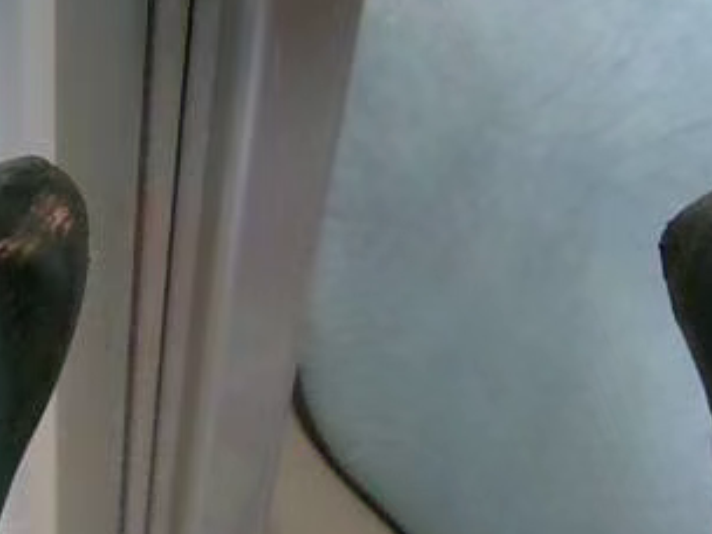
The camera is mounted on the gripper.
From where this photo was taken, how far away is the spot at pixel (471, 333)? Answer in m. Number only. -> 0.525
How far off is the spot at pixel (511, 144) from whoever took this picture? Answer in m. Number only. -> 0.479
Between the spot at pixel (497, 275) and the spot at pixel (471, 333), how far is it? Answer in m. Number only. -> 0.041
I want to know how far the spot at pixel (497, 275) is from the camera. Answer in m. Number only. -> 0.502
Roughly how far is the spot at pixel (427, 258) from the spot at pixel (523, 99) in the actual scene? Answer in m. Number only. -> 0.111
